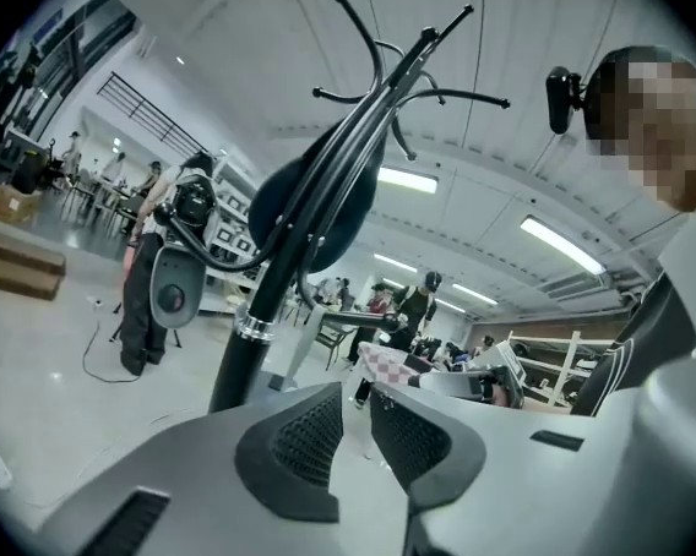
1. How far away from the viewer does the surface at column 493, row 158 sit?
1.30 metres
2. The surface at column 245, row 189: less than 1.1 metres from camera? Write 1 for yes and 0 for no.
0
3. What's the distance from my viewpoint to the surface at column 494, row 363?
0.18 metres
4. Is the surface at column 408, row 279 further away from the camera than the surface at column 226, row 327? Write 1 for yes and 0 for no.
1
5. The surface at column 490, row 142 — depth?
1.19 metres
6. Depth reading at the surface at column 471, row 134?
1.23 metres
7. Measure the surface at column 408, row 279 to the surface at column 226, row 327, straight line.
3.56 metres
